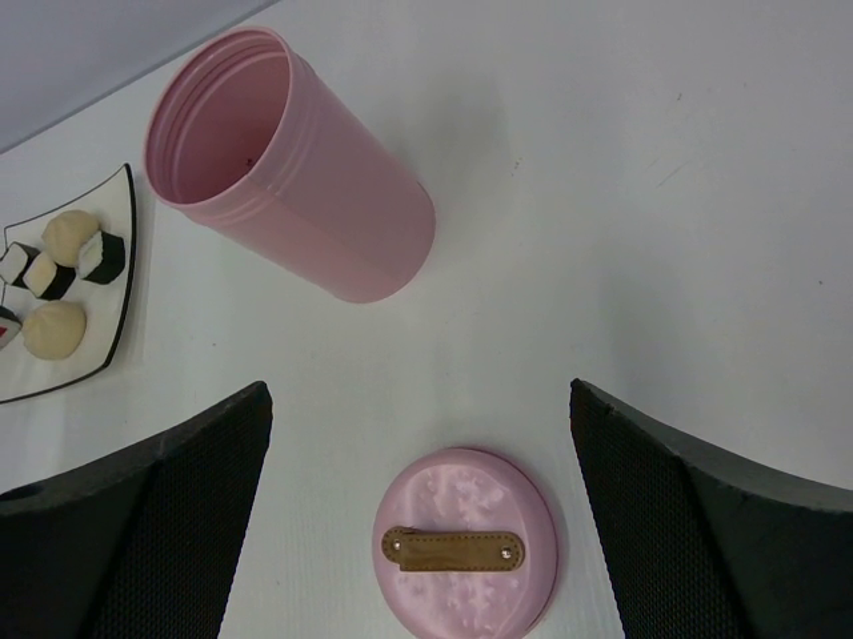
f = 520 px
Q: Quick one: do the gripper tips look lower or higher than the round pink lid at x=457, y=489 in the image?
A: higher
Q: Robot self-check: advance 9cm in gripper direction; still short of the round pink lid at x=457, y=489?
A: no
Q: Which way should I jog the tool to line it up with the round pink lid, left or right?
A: right
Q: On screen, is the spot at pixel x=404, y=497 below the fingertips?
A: yes
